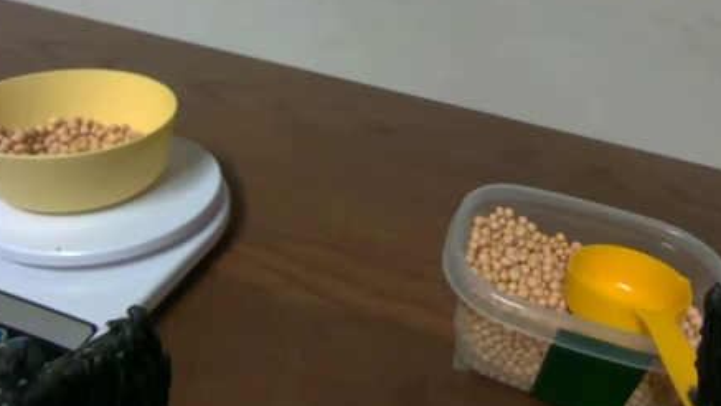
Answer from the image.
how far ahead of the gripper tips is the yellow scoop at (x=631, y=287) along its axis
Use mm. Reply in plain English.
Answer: To be level with the yellow scoop at (x=631, y=287), the gripper must still advance 157 millimetres.
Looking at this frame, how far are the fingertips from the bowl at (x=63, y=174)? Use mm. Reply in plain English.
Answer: Straight-line range from the fingertips to the bowl at (x=63, y=174): 260 millimetres.
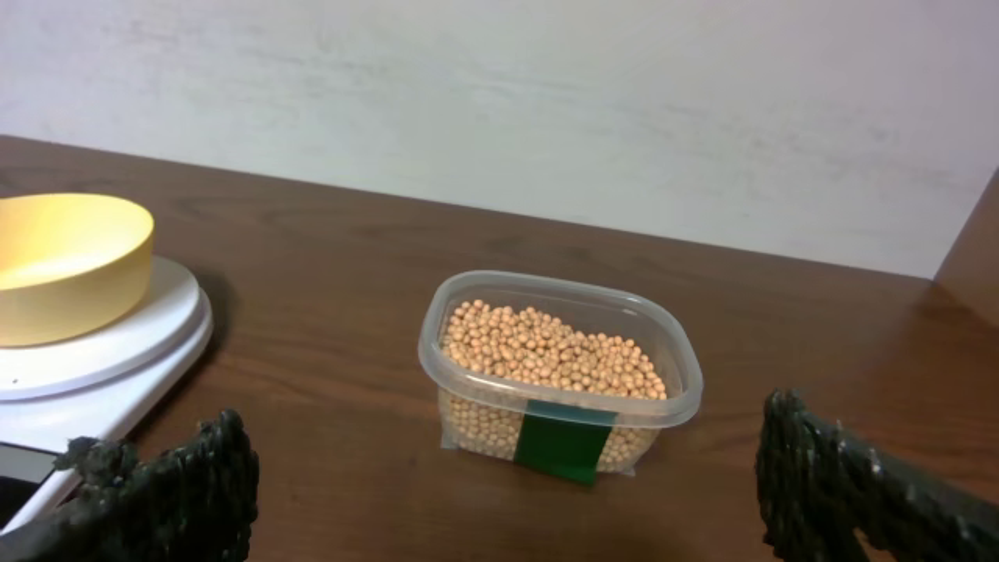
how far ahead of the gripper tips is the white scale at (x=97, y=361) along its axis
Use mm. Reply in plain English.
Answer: To be level with the white scale at (x=97, y=361), the gripper must still advance 158 millimetres.
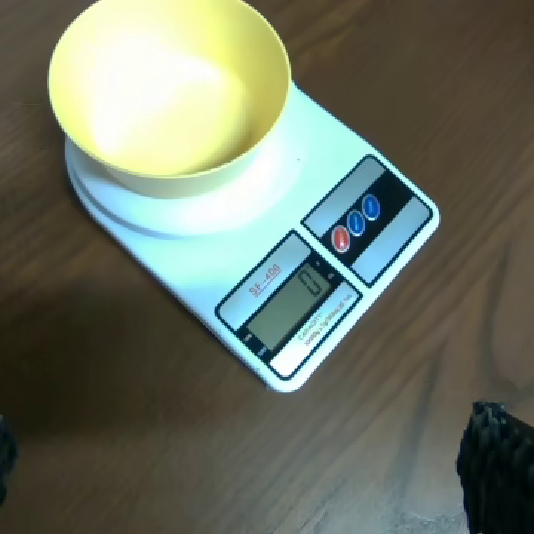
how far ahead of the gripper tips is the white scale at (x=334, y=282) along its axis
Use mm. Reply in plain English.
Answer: To be level with the white scale at (x=334, y=282), the gripper must still advance 172 millimetres.
